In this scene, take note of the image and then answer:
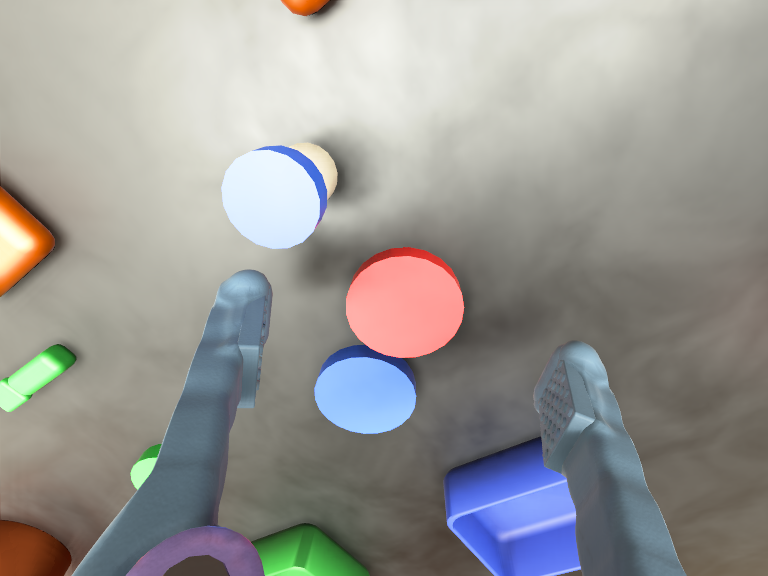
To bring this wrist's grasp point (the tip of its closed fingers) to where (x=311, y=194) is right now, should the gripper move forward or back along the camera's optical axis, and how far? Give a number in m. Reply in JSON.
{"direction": "back", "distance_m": 0.030}

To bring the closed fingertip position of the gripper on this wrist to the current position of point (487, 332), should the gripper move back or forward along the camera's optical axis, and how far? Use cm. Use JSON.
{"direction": "forward", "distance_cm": 4.0}

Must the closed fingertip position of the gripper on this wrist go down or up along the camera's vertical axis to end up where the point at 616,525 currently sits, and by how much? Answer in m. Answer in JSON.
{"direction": "down", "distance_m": 0.029}

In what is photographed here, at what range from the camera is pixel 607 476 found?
0.083m

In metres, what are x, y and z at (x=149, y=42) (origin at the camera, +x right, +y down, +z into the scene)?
(-0.082, -0.086, 0.127)

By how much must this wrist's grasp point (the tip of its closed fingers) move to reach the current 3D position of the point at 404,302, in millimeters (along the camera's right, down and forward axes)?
(0, -12, 24)

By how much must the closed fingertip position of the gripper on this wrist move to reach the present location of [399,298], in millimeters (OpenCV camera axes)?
(-3, -14, 23)

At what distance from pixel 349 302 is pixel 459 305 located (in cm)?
4.8

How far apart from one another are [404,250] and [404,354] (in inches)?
1.98

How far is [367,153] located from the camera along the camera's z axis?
0.459ft

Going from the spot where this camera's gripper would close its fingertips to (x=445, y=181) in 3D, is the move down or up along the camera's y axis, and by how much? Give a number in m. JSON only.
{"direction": "up", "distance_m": 0.060}

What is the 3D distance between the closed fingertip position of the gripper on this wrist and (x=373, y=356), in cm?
4.5

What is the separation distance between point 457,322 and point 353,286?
0.049m

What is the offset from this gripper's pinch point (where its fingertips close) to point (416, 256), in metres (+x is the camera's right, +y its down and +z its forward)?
(0.004, -0.031, 0.015)

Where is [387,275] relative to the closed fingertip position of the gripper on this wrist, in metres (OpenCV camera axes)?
(-0.008, -0.024, 0.018)

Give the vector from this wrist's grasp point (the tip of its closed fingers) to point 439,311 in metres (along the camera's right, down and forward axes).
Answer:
(0.015, -0.008, 0.025)

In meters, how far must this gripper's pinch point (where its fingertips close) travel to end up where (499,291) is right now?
0.055

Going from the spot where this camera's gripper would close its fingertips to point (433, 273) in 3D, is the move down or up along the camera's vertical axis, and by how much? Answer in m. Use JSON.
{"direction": "up", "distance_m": 0.024}

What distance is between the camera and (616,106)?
0.419ft

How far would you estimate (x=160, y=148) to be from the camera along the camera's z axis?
0.144 metres
